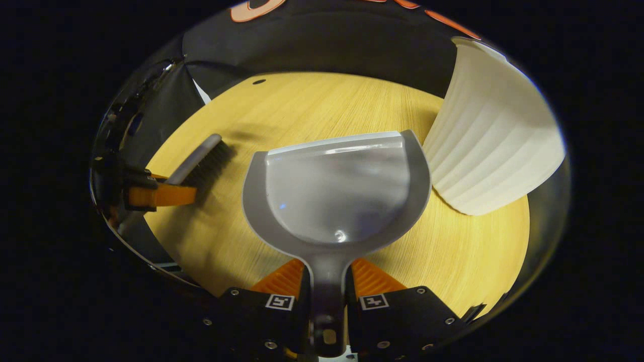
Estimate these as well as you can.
* **the point at (301, 115) observed depth:** 27.6 centimetres
* **farther from camera (the point at (244, 117) vs the point at (328, 225)):** the point at (244, 117)
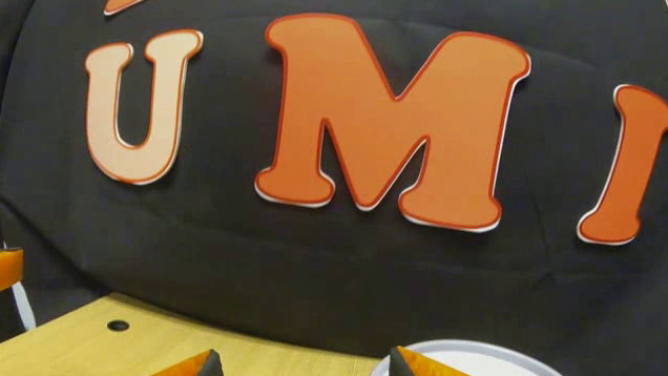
* **the point at (488, 63) observed depth:** 41.4 centimetres
* **farther from camera (the point at (267, 286) vs the point at (447, 1)):** the point at (267, 286)
